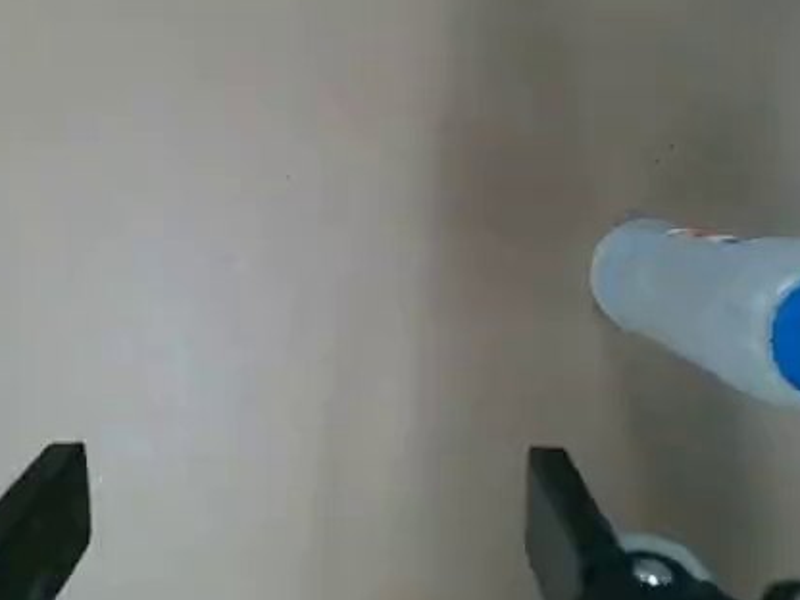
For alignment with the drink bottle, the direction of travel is right.
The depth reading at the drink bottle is 37.6cm.
